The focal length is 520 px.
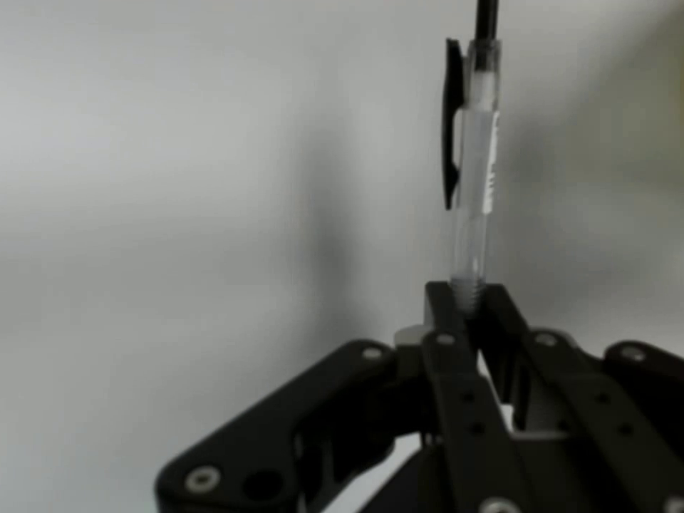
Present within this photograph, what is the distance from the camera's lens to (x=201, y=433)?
0.238m

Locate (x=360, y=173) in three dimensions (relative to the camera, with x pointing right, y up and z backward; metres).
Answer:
(0.007, 0.030, -0.190)

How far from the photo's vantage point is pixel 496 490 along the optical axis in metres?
0.071

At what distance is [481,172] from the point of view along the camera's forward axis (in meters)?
0.149

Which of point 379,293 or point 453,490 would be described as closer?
point 453,490

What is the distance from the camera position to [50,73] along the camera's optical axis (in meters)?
0.187

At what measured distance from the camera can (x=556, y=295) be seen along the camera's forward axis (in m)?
0.200

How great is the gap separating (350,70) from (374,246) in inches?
2.51

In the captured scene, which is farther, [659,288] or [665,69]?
[659,288]

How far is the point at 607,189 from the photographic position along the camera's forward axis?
185mm

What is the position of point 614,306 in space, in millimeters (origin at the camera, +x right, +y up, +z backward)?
(107, -20, -200)

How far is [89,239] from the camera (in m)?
0.208

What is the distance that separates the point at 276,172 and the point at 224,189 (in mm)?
21

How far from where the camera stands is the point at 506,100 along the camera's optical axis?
0.176m

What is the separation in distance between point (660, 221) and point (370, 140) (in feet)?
0.366

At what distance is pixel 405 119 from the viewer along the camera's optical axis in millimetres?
182

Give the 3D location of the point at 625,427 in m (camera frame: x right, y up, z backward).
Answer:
(0.049, -0.029, -0.087)

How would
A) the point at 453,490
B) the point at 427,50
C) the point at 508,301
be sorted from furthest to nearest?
the point at 427,50 → the point at 508,301 → the point at 453,490

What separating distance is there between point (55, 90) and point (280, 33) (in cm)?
8.1

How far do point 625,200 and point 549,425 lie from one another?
116 mm

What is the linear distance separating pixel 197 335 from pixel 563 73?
0.561 ft

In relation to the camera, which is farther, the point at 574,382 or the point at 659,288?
the point at 659,288

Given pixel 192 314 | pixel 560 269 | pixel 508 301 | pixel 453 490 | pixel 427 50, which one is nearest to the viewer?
pixel 453 490
